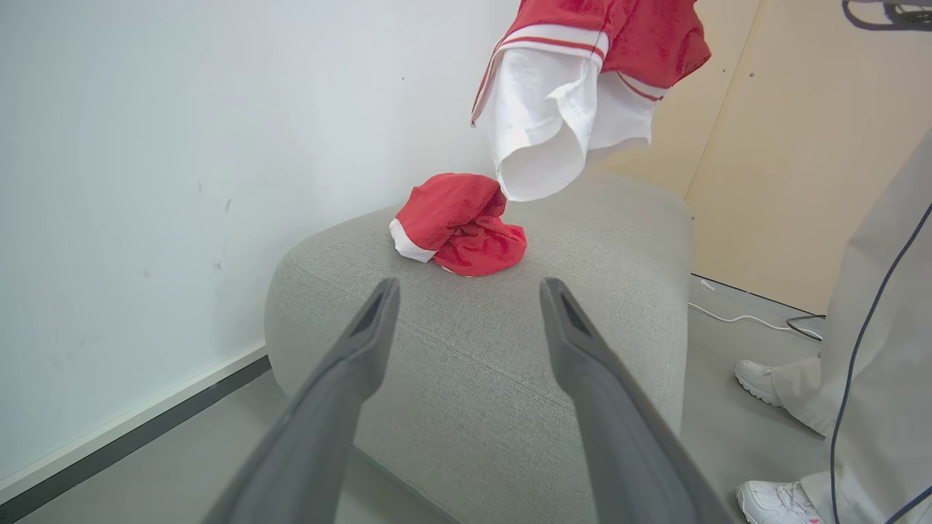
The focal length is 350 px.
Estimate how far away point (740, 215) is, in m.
1.292
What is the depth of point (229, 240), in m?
0.547
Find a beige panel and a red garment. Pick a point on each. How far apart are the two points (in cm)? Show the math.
Beige panel: at (801, 145), depth ≈ 112.6 cm
Red garment: at (459, 225), depth ≈ 43.9 cm
Offset in the image plane ≈ 119.8 cm
Depth offset = 112.6 − 43.9 = 68.7 cm
Total distance = √(offset in the image plane² + depth offset²) = √(119.8² + 68.7²) = 138.1 cm
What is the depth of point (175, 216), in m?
0.469
